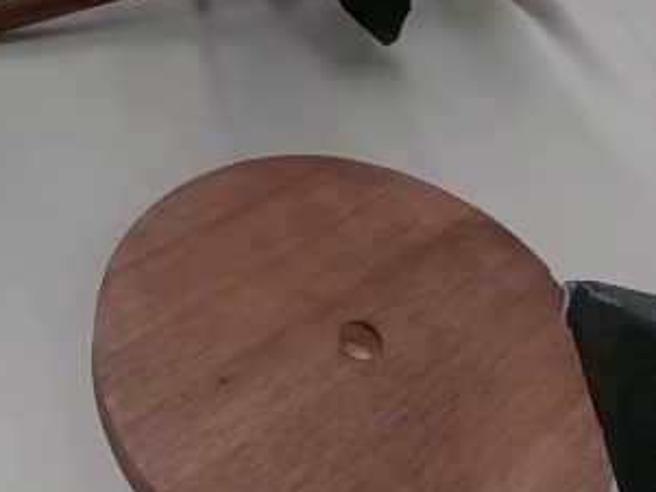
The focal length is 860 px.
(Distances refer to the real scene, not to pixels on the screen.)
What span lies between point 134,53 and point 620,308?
237 millimetres

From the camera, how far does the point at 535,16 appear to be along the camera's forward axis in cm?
38.6

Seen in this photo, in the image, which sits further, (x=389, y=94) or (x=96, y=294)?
(x=389, y=94)

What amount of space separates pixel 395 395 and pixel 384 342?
0.051 ft

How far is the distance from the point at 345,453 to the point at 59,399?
0.233ft

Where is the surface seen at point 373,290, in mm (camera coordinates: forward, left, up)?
(245, -12, -12)

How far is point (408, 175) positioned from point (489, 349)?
0.215 ft

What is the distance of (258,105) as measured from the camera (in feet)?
0.98

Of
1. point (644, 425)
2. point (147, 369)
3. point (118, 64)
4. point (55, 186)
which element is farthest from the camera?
point (118, 64)

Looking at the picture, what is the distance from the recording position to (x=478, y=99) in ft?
1.10

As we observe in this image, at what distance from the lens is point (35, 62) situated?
0.929 feet

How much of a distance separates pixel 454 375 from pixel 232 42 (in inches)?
6.06

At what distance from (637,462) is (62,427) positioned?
14.7 cm

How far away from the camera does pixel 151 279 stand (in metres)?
0.23

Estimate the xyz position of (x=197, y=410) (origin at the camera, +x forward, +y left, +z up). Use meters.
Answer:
(0.206, 0.031, -0.040)

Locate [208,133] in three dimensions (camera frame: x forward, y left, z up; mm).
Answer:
(283, 40, 37)

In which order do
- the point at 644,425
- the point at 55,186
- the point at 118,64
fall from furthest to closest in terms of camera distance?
the point at 118,64, the point at 55,186, the point at 644,425

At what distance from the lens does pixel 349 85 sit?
0.32 meters

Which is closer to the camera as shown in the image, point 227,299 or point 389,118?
point 227,299

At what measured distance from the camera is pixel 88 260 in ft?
0.78

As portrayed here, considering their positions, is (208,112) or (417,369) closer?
(417,369)

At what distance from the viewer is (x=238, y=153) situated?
0.919 ft

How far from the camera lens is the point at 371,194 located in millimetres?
270
